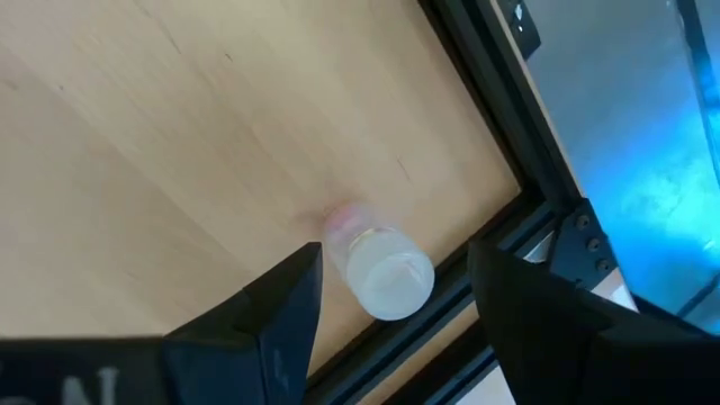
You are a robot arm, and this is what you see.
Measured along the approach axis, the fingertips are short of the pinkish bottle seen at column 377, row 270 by 2.5 centimetres.
